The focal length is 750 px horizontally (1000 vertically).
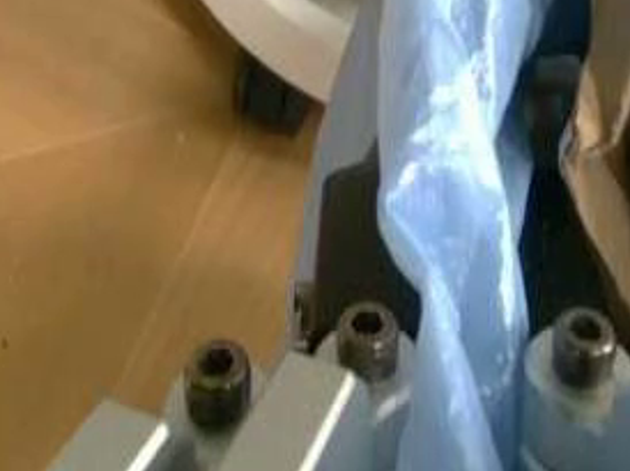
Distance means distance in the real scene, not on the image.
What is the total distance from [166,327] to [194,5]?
0.177 metres

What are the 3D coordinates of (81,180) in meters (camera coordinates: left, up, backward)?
(0.145, 0.027, -0.475)

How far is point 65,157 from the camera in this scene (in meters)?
0.478

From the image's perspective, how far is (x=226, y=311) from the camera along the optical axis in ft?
1.521

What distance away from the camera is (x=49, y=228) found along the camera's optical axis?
1.519 feet

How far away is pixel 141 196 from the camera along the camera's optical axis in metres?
0.477

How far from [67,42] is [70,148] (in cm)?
6.0

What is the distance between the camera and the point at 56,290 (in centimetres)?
45.3

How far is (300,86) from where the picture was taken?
1.460 ft

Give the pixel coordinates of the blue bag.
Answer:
[458, 122]

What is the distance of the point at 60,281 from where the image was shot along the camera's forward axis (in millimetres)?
454

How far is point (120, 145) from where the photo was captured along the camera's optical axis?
0.486 meters

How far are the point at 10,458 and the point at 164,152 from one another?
161 mm

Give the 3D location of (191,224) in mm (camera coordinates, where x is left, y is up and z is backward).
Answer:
(77, 7, -477)
